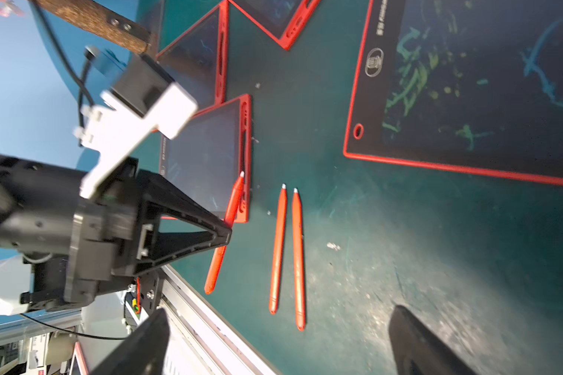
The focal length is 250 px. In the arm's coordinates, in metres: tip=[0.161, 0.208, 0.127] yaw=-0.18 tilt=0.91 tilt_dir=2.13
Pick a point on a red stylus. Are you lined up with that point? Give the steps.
Red stylus: at (296, 196)
Going straight down, the gripper lands at: (382, 279)
Error right in the image ≈ -0.075 m
Error up in the image ≈ 0.063 m
Image right, in the arm's axes = (cos(yaw), sin(yaw)) = (cos(-0.18), sin(-0.18)) = (0.984, -0.179)
Image up, in the arm's axes = (-sin(yaw), cos(yaw)) = (0.179, 0.984)
Move = error right × image right + error up × image up = -0.075 × (0.984, -0.179) + 0.063 × (0.179, 0.984) = (-0.063, 0.075) m
New position = tip + move = (0.161, 0.208) + (-0.063, 0.075) = (0.098, 0.283) m
Distance to move = √((-0.063)² + 0.075²) = 0.098 m
Lined up (within 0.02 m)? 0.098 ≥ 0.02, so no
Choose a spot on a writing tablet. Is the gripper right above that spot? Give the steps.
Writing tablet: at (492, 86)
Going straight down, the gripper lands at: (382, 279)
Error right in the image ≈ 0.074 m
Error up in the image ≈ 0.114 m
Image right, in the arm's axes = (cos(yaw), sin(yaw)) = (cos(-0.18), sin(-0.18)) = (0.984, -0.179)
Image up, in the arm's axes = (-sin(yaw), cos(yaw)) = (0.179, 0.984)
Move = error right × image right + error up × image up = 0.074 × (0.984, -0.179) + 0.114 × (0.179, 0.984) = (0.093, 0.099) m
New position = tip + move = (0.161, 0.208) + (0.093, 0.099) = (0.254, 0.307) m
Distance to move = √(0.093² + 0.099²) = 0.136 m
Lined up (within 0.02 m)? 0.136 ≥ 0.02, so no
